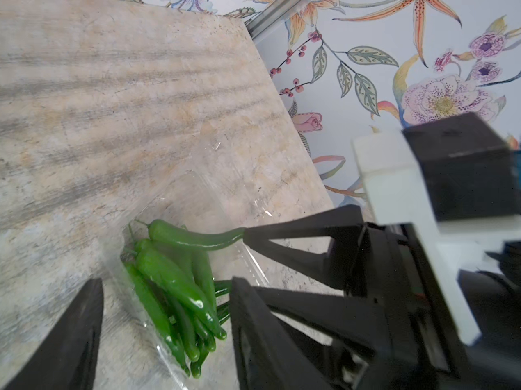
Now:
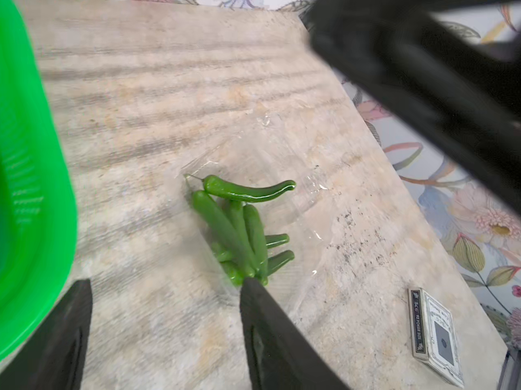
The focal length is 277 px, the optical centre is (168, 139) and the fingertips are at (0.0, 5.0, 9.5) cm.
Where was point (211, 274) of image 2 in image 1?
[152, 346]
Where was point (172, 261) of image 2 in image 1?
[108, 337]
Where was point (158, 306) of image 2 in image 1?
out of view
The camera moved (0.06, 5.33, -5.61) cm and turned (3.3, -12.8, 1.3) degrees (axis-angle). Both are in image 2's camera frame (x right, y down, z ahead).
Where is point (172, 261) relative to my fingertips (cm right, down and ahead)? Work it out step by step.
Same point in image 1: (108, 337)
Lens distortion: small
Without the rotation = (108, 337) rotated by (-3.3, 12.8, -1.3) degrees = (174, 358)
Shift in y = 358 − 261 = 97 px
Pixels from centre = 358 − 139 = 219 px
Depth = (focal length × move down − pixels from centre × move ahead) / shift = (277 × 5.33 − 219 × (-5.61)) / 97 = (1476.41 − (-1228.59)) / 97 = 2705 / 97 = 27.9 cm
Right of the camera ≈ 0.4 cm
Down from the camera ≈ 11.6 cm
From the fingertips = (right, down, depth) − fingertips = (0.4, 11.6, 27.9) − (0.0, 5.0, 9.5) = (0.4, 6.6, 18.4) cm
Between the fingers? no
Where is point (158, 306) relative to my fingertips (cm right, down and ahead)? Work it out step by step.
Same point in image 1: out of view, so can't triangulate
Depth by eye ≈ 26.3 cm
Right of the camera ≈ -0.9 cm
Down from the camera ≈ 14.9 cm
From the fingertips = (right, down, depth) − fingertips = (-0.9, 14.9, 26.3) − (0.0, 5.0, 9.5) = (-0.9, 9.9, 16.8) cm
Between the fingers? no
